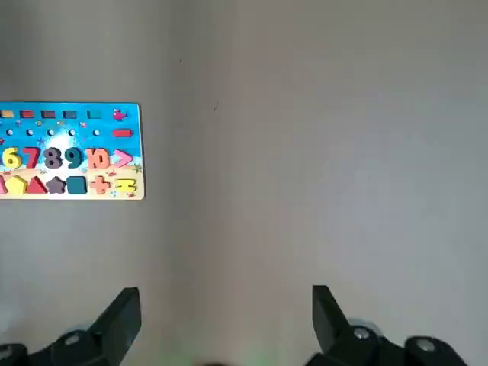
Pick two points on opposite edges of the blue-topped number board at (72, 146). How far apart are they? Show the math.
Real size ≈ 17.8 cm
Edges: (72, 102), (72, 198)
Size in the image = 198 − 102 = 96 px
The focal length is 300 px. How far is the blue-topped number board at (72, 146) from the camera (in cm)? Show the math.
Distance = focal length × real size / size in the image = 300 × 17.8 / 96 = 55.6 cm
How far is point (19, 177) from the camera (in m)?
0.55
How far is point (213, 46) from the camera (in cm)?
50.6
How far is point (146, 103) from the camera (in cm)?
52.7
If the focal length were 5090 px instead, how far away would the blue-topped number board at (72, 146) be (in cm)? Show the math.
Distance = focal length × real size / size in the image = 5090 × 17.8 / 96 = 943.8 cm
